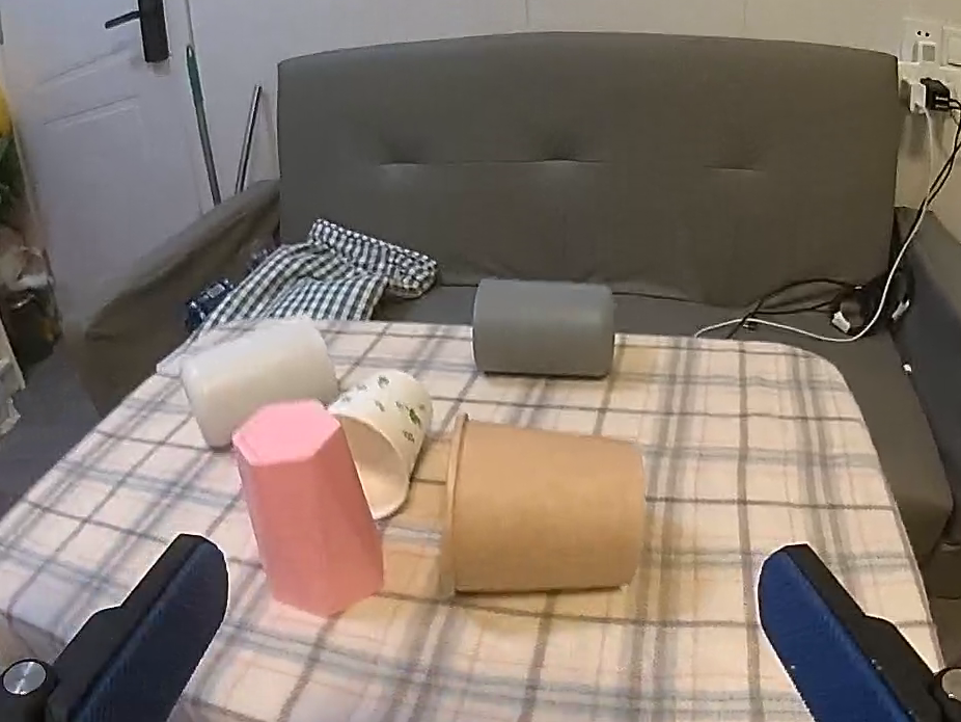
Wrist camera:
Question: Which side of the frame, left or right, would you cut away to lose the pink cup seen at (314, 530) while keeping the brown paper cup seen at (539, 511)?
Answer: left

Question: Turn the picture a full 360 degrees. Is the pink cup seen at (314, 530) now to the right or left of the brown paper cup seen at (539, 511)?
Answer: left

